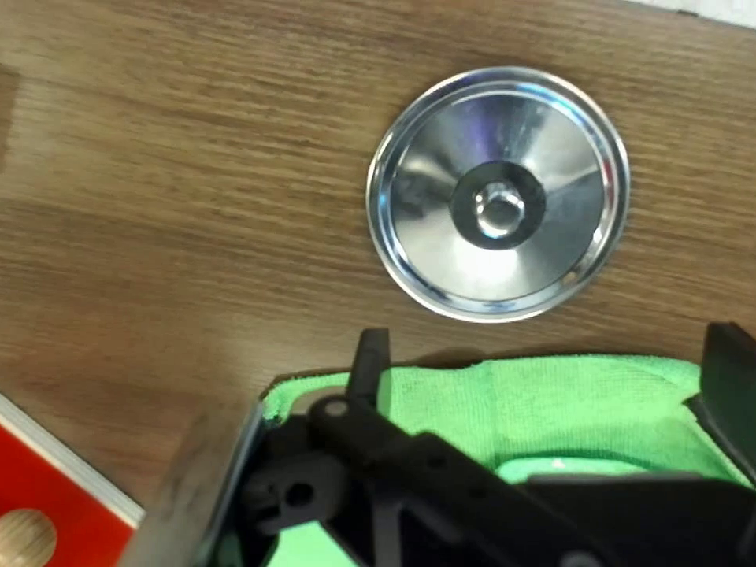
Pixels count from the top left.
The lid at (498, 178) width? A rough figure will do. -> About 98 millimetres, judging by the image.
